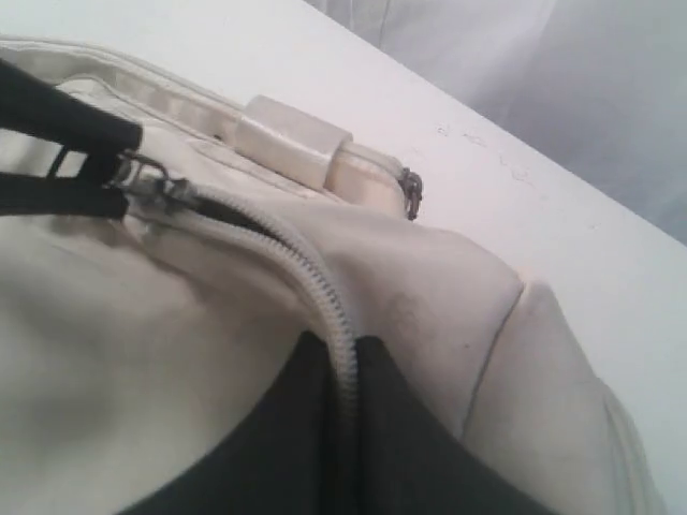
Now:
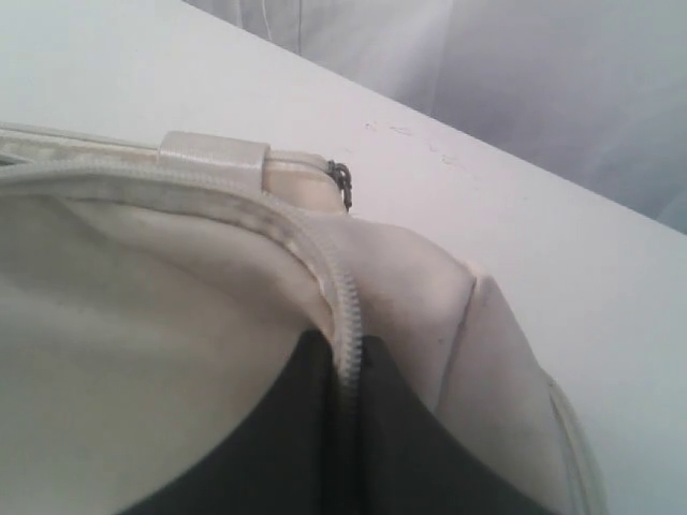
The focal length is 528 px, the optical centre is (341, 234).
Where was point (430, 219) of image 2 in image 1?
[492, 233]
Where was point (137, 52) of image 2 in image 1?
[224, 25]
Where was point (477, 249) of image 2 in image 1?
[535, 271]
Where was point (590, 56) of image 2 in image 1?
[684, 91]
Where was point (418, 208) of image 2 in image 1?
[480, 220]
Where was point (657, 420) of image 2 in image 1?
out of view
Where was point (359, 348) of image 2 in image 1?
on the gripper
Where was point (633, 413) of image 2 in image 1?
[675, 464]
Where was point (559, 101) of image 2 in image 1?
[642, 132]
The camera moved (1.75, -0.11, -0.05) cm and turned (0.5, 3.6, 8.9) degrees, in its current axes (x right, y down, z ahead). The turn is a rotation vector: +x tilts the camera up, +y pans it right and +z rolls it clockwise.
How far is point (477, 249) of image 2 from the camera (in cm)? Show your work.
Same point in image 1: (535, 271)
Lens distortion: small
Corrected for the turn = (535, 271) rotated by (-0.5, -3.6, -8.9) degrees = (502, 247)
Shift in x = 502 - 477 = 25 px
Pixels from centre = 502 - 341 = 161 px
Depth = (focal length * move right - pixels from centre * move ahead) / shift = (528 * 1.75 - 161 * (-0.05)) / 25 = (924 - (-8.05)) / 25 = 932.05 / 25 = 37.3 cm
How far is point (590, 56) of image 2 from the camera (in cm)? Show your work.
Same point in image 1: (684, 91)
Lens distortion: small
Corrected for the turn = (684, 91) rotated by (-0.5, -3.6, -8.9) degrees = (613, 54)
Shift in x = 613 - 590 = 23 px
Pixels from centre = 613 - 341 = 272 px
Depth = (focal length * move right - pixels from centre * move ahead) / shift = (528 * 1.75 - 272 * (-0.05)) / 23 = (924 - (-13.6)) / 23 = 937.6 / 23 = 40.8 cm
